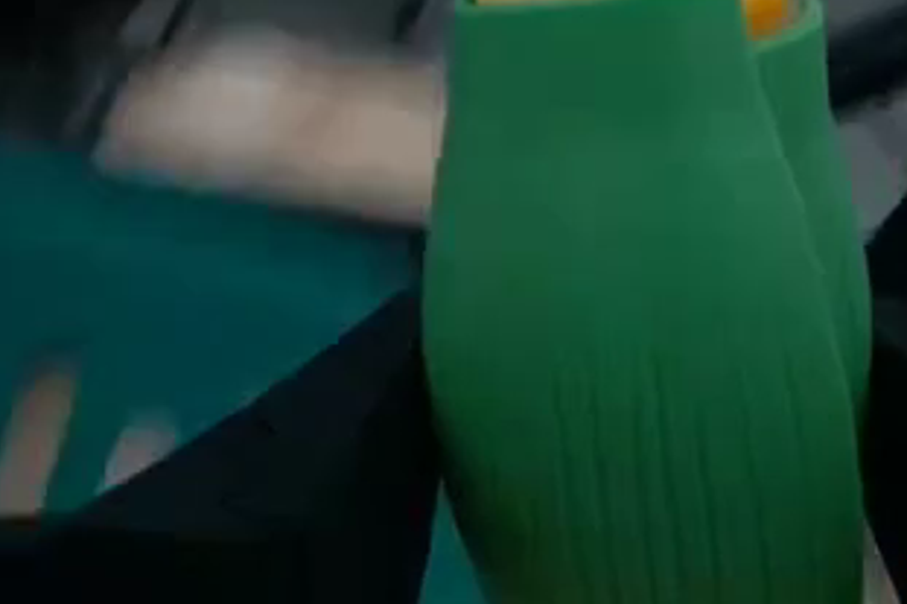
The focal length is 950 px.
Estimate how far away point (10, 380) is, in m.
0.266
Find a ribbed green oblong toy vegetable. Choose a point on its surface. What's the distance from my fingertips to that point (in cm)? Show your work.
Where the fingertips would meet: at (642, 344), depth ≈ 11.0 cm
Ribbed green oblong toy vegetable: at (637, 345), depth ≈ 7.5 cm
Forward = object depth − fingertip depth = 7.5 − 11.0 = -3.5 cm
Right of the fingertips ≈ -0.4 cm
Down from the fingertips ≈ -0.6 cm
Distance = √(forward² + right² + down²) = √((-3.5)² + (-0.4)² + (-0.6)²) = 3.6 cm
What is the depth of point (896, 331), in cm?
9.2
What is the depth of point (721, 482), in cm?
7.6
